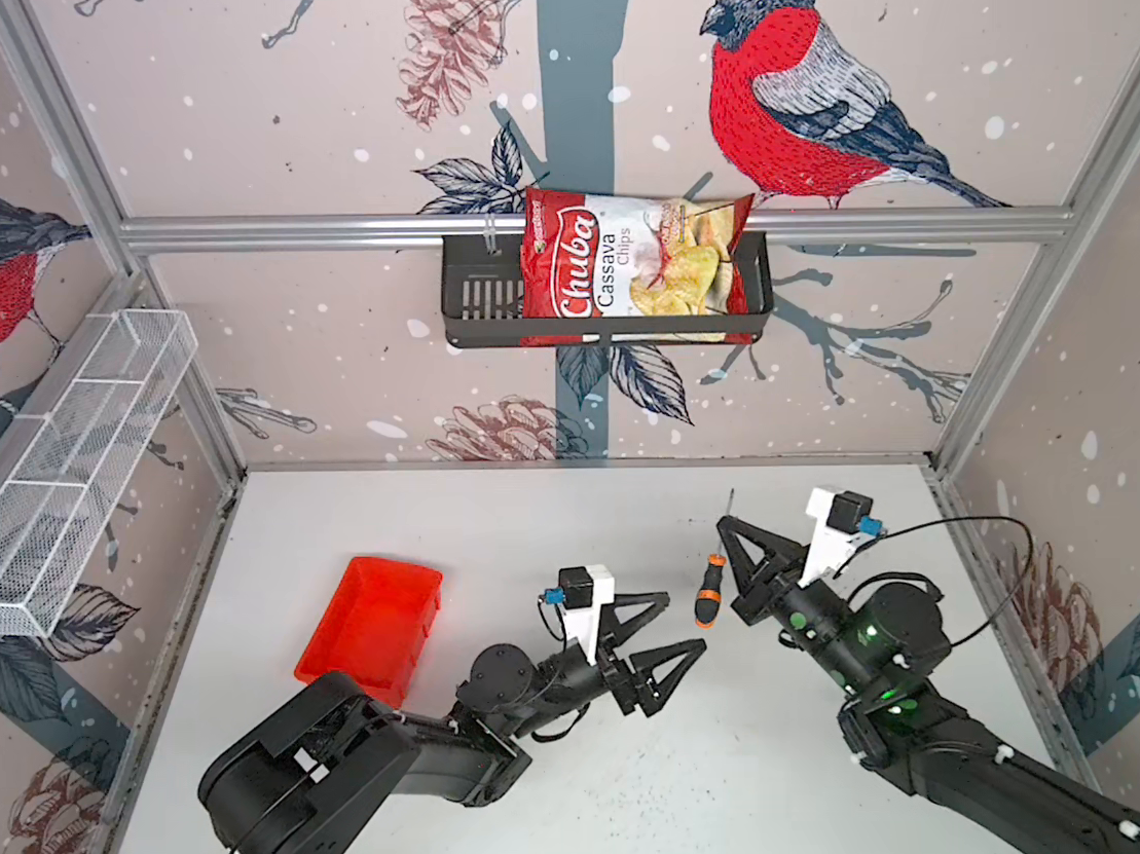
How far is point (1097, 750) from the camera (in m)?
0.94
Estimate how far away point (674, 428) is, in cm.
123.4
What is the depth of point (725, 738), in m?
0.93
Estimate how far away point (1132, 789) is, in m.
0.89
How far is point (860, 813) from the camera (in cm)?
87.0
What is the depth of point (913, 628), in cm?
59.2
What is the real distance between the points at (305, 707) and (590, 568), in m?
0.29
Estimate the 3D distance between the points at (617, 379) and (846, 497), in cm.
57.1
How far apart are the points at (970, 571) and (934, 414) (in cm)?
26.9
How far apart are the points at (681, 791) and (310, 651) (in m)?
0.49
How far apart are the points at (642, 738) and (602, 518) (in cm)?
36.5
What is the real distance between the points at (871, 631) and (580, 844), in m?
0.44
